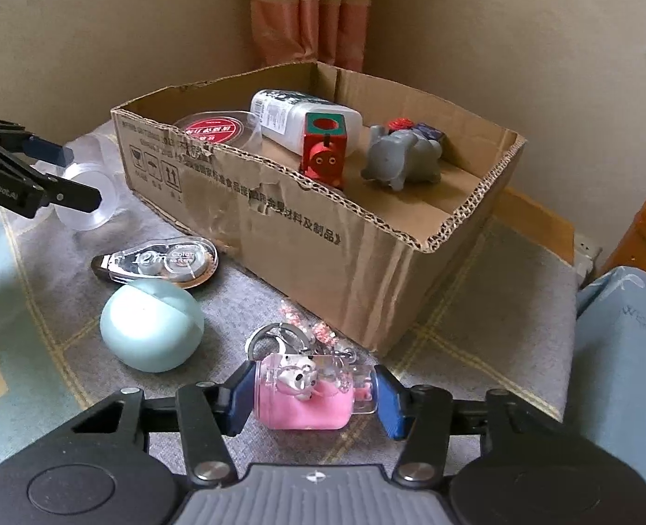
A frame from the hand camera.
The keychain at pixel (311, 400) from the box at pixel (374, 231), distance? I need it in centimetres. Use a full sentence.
Measured point to point, the keychain at pixel (311, 400) and the box at pixel (374, 231) are 6.5 cm apart.

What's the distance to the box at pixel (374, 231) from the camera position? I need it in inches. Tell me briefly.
The depth of the box at pixel (374, 231) is 5.0 in.

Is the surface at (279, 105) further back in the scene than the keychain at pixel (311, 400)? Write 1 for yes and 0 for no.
1

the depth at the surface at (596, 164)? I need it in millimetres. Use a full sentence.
Relative to the camera, the surface at (596, 164) sits at a depth of 577 mm.

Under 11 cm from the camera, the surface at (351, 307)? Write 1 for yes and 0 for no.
0

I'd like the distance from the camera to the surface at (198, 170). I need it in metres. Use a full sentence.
Measured from the camera, the surface at (198, 170) is 0.177 m away.

